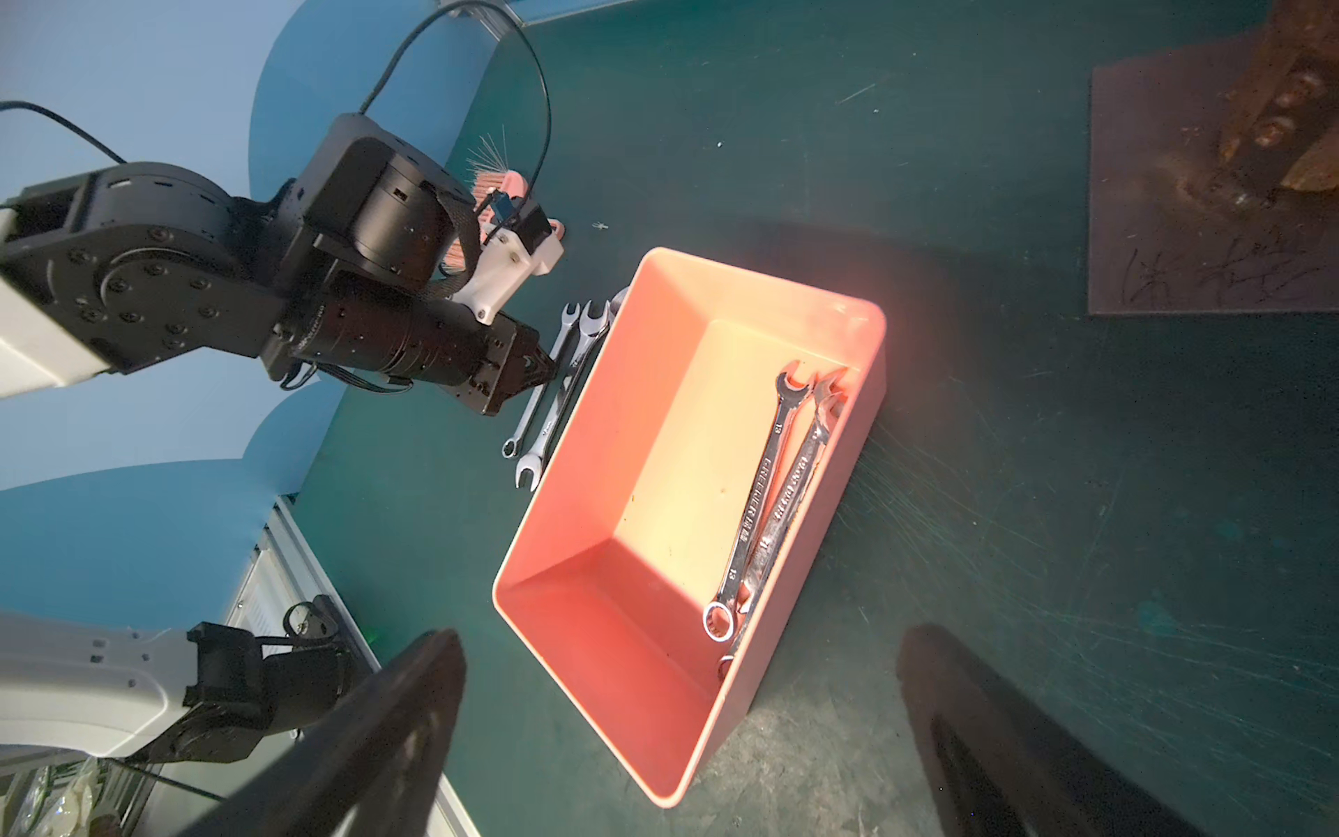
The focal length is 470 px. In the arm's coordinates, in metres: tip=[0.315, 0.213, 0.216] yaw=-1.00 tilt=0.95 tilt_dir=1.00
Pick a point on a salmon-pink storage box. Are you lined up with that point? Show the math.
Salmon-pink storage box: at (607, 582)
Going straight down, the gripper lands at: (854, 628)
Gap right in the image ~ -0.170 m
Gap up in the image ~ 0.025 m
Image right, in the arm's axes = (cos(yaw), sin(yaw)) = (cos(-1.00), sin(-1.00)) = (0.540, -0.841)
Image up, in the arm's axes = (-sin(yaw), cos(yaw)) = (0.841, 0.540)
Move = gap right * image right + gap up * image up = -0.170 * (0.540, -0.841) + 0.025 * (0.841, 0.540) = (-0.071, 0.156) m
Goal = tip + move = (0.315, 0.213) + (-0.071, 0.156) = (0.244, 0.369) m
Length of the move = sqrt((-0.071)**2 + 0.156**2) = 0.171 m
Lined up (within 0.02 m)? 0.171 >= 0.02, so no
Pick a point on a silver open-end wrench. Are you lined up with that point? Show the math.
Silver open-end wrench: at (593, 323)
Going straight down, the gripper lands at: (854, 628)
Gap right in the image ~ -0.192 m
Gap up in the image ~ 0.229 m
Image right, in the arm's axes = (cos(yaw), sin(yaw)) = (cos(-1.00), sin(-1.00)) = (0.540, -0.841)
Image up, in the arm's axes = (-sin(yaw), cos(yaw)) = (0.841, 0.540)
Move = gap right * image right + gap up * image up = -0.192 * (0.540, -0.841) + 0.229 * (0.841, 0.540) = (0.089, 0.285) m
Goal = tip + move = (0.315, 0.213) + (0.089, 0.285) = (0.404, 0.498) m
Length of the move = sqrt(0.089**2 + 0.285**2) = 0.299 m
Lined up (within 0.02 m)? 0.299 >= 0.02, so no
